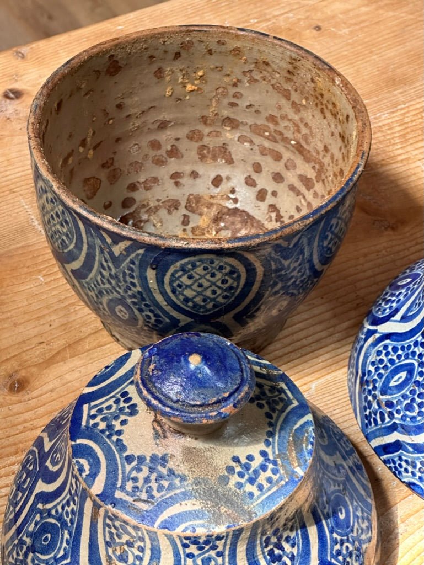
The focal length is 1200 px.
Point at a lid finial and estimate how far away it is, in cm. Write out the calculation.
Position in the image: (194, 380)
Edges: (134, 376), (254, 385)
Size in pixels = √((254 − 134)² + (385 − 376)²) = 120 px
Actual size ≈ 6.5 cm
Depth = focal length × actual size ÷ size in pixels = 1200 × 6.5 ÷ 120 = 65.0 cm
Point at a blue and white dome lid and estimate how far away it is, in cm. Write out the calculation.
Position in the image: (193, 437)
Edges: (71, 437), (313, 436)
Size in pixels = √((313 − 71)² + (437 − 436)²) = 242 px
Actual size ≈ 13.6 cm
Depth = focal length × actual size ÷ size in pixels = 1200 × 13.6 ÷ 242 = 67.4 cm
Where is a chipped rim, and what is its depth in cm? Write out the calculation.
Position in the image: (177, 239)
Edges: (27, 138), (369, 143)
Size in pixels = √((369 − 27)² + (143 − 138)²) = 342 px
Actual size ≈ 21.9 cm
Depth = focal length × actual size ÷ size in pixels = 1200 × 21.9 ÷ 342 = 76.8 cm
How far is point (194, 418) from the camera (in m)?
0.639
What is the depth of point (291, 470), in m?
0.682
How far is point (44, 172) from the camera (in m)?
0.753
